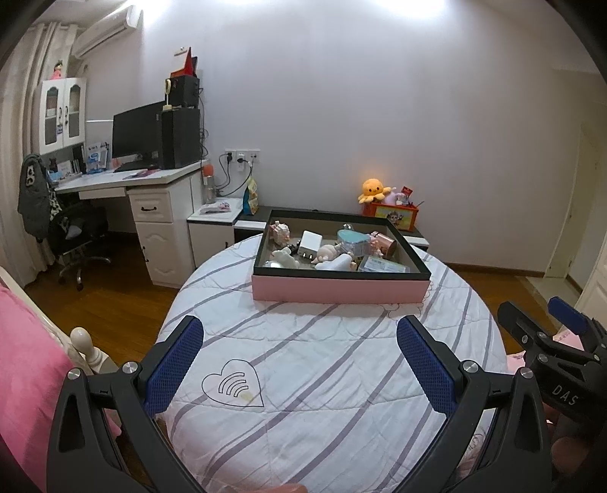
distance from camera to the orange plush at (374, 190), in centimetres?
135.2 cm
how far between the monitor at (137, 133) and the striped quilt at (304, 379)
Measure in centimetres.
180.8 cm
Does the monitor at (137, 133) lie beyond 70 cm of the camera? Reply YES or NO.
YES
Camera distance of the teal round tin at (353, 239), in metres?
0.409 m
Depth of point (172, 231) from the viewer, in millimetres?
1164 mm
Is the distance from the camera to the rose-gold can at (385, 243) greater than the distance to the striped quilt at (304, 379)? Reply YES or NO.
YES
